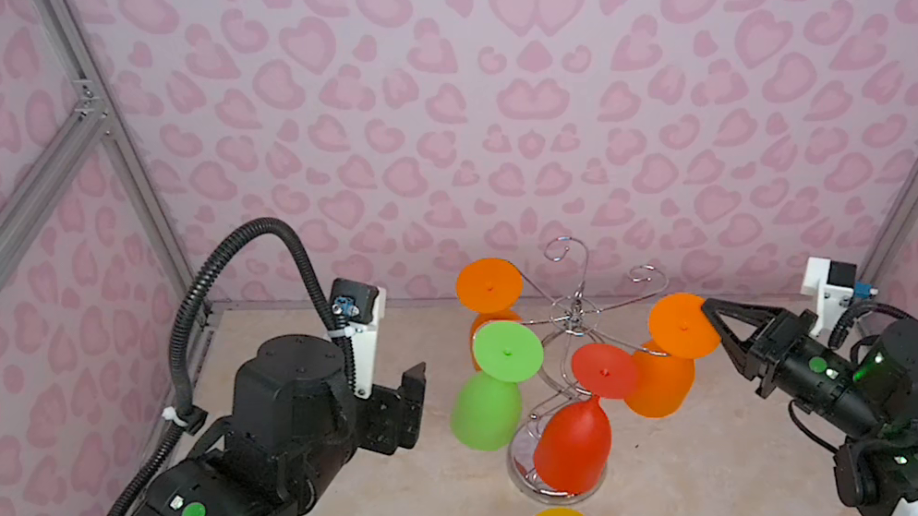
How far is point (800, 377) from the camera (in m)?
0.647
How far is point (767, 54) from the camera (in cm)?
93.1
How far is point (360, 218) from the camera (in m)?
1.131
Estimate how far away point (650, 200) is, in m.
1.110
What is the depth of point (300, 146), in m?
1.029
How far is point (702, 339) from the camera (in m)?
0.702
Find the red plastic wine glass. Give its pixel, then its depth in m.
(571, 450), 0.771 m
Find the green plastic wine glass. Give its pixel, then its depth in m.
(485, 404), 0.794 m
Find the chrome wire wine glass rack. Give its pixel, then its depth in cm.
(573, 324), 77.4 cm
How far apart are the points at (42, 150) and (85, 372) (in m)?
0.294
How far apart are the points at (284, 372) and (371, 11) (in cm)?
64.5
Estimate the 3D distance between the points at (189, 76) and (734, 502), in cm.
96.0
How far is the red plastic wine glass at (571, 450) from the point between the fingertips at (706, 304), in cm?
21.6
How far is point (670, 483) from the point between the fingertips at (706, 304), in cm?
37.1
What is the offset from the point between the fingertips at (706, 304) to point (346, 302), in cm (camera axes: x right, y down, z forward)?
-33.3, 1.5, -19.4
